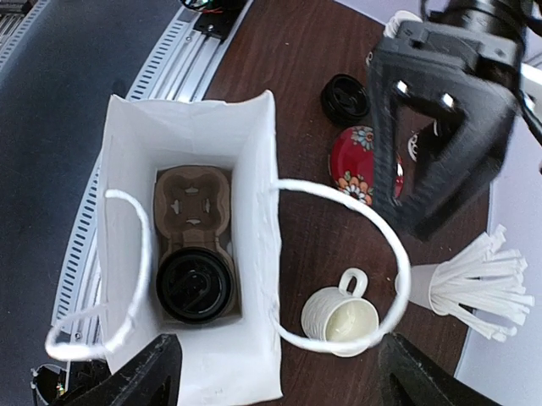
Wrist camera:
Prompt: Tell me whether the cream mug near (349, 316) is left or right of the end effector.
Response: Right.

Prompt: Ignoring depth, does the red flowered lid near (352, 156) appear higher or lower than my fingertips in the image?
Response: Higher.

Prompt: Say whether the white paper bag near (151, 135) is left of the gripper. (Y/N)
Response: Y.

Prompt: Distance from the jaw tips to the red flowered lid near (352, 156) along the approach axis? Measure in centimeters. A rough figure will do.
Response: Approx. 42 cm.

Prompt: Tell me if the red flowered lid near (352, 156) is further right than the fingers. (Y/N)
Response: Y.

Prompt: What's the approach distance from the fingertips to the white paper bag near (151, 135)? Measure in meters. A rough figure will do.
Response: Approx. 0.19 m.

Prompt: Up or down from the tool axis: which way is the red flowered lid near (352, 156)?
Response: Down.

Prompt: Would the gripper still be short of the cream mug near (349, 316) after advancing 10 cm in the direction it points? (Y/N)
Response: Y.

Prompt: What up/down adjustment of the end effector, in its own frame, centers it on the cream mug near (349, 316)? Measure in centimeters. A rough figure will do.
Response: Down 27 cm.

